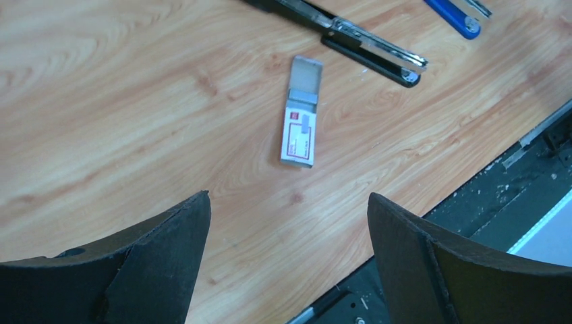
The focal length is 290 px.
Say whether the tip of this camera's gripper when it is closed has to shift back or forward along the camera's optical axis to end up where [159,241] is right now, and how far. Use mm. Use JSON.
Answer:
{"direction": "back", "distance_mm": 59}

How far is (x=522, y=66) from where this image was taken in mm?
481

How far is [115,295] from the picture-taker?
0.067 m

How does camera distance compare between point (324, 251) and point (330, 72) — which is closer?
point (324, 251)

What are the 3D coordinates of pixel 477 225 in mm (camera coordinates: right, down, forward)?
(269, 87, 416)

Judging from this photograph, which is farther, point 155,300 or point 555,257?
point 555,257

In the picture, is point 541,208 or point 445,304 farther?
point 541,208

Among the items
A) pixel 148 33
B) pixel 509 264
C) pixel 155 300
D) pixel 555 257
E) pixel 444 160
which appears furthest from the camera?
pixel 555 257

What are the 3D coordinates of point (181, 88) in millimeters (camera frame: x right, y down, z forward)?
(-125, -86, 330)

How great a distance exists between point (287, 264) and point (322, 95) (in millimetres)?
213

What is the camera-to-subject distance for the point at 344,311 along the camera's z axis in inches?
13.55

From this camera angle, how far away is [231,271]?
1.061 ft

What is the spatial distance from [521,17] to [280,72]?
0.451 m

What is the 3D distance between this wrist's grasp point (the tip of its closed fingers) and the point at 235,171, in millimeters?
198

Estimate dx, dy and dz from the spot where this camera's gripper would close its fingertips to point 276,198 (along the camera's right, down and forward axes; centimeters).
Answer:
(-1.6, 2.3, 19.6)

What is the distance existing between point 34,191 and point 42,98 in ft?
0.309

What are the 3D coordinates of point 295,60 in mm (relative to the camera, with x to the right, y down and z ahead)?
(5, -131, 366)

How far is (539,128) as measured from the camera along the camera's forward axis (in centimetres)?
47.5

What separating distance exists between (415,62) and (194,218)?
363 millimetres

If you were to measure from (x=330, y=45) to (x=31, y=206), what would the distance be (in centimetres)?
37.6

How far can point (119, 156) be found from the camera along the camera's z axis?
1.004ft

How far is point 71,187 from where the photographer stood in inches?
11.46

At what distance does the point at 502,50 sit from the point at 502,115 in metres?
0.111

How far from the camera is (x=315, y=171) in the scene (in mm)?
363

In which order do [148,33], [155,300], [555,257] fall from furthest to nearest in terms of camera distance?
[555,257] → [148,33] → [155,300]

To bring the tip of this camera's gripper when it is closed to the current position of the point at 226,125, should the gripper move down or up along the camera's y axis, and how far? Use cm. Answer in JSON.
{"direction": "up", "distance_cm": 6.3}

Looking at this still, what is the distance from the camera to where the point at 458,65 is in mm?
444
